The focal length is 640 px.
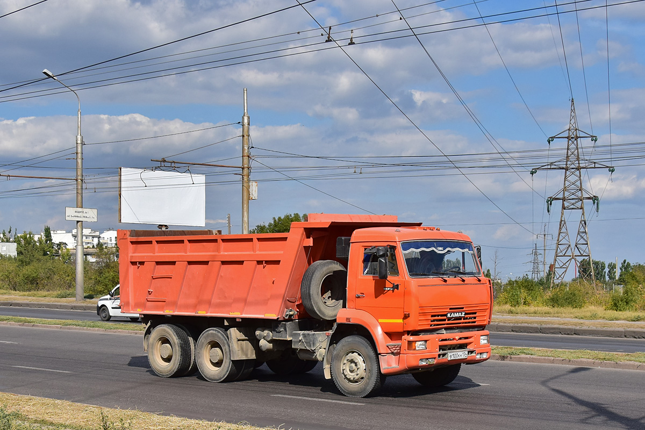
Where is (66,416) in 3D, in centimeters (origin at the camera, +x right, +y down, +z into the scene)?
(-320, 252, 803)

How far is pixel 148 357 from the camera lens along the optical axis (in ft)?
46.5

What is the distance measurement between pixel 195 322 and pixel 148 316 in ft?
4.14

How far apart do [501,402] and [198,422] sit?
4.41 metres

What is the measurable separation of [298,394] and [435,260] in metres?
3.09

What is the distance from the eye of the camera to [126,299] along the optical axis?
13.2 meters

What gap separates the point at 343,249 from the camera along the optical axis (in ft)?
34.6

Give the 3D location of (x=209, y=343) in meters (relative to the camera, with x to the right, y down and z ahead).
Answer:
(-2.08, 2.35, 11.77)

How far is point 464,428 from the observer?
25.4 ft

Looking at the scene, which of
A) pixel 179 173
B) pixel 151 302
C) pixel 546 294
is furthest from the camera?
pixel 179 173

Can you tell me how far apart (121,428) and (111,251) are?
4583 centimetres

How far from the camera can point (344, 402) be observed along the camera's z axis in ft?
31.1

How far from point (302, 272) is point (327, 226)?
0.91 metres

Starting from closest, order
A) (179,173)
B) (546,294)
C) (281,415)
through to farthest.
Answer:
(281,415)
(546,294)
(179,173)

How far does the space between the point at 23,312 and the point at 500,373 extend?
28.5 meters

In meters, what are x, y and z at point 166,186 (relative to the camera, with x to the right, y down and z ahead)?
(-10.51, -1.91, 43.28)

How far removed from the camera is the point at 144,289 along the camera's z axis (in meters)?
12.9

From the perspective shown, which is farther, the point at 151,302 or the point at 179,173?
the point at 179,173

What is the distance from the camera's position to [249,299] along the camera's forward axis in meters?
11.2

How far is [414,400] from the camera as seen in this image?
9.67 metres

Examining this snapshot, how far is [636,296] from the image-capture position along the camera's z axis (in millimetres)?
29141

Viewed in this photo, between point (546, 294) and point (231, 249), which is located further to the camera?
point (546, 294)

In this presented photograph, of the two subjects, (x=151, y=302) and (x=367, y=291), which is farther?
(x=151, y=302)
